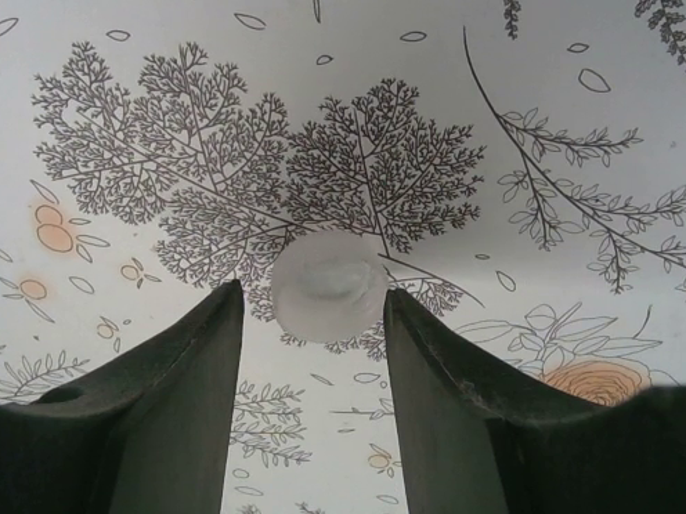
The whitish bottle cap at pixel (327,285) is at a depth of 0.155m.
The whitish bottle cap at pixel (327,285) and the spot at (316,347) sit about 0.032m from each other.
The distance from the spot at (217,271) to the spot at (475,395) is 0.105m.
